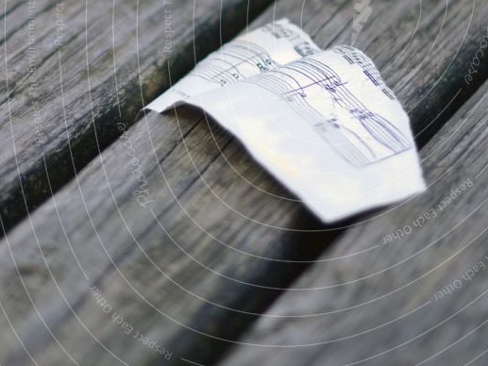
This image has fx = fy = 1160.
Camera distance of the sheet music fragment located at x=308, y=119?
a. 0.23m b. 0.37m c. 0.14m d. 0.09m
b
